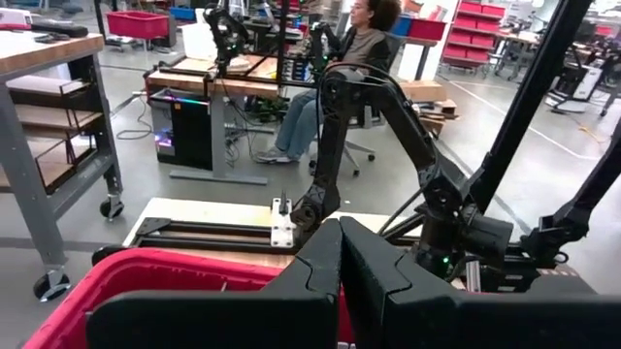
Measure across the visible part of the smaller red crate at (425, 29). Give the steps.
Actual size: about 36.2 cm
Edge pixels: (409, 27), (442, 31)
Apparent size = sqrt((442 - 409)^2 + (31 - 27)^2) = 33 px
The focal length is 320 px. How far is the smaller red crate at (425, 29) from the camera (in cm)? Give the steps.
Depth = focal length * actual size / apparent size = 320 * 36.2 / 33 = 351.0 cm
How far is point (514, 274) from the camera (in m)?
0.760
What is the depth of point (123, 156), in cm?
243.2
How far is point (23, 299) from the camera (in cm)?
133.6
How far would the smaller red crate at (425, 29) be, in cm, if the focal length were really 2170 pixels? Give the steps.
Depth = focal length * actual size / apparent size = 2170 * 36.2 / 33 = 2380.4 cm
